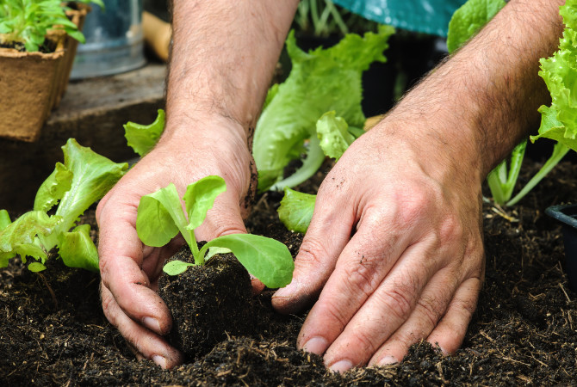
Could you check which is nearer to the camera, the curly green lettuce leaf at [313, 98] or the small lettuce seedling at [196, 205]? Tell me briefly.
Looks like the small lettuce seedling.
